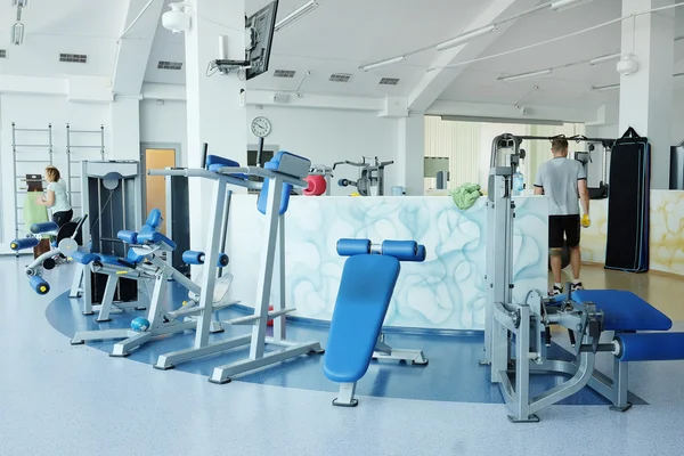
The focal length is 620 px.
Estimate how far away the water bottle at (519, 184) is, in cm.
759.4
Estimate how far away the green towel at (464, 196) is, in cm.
467.6
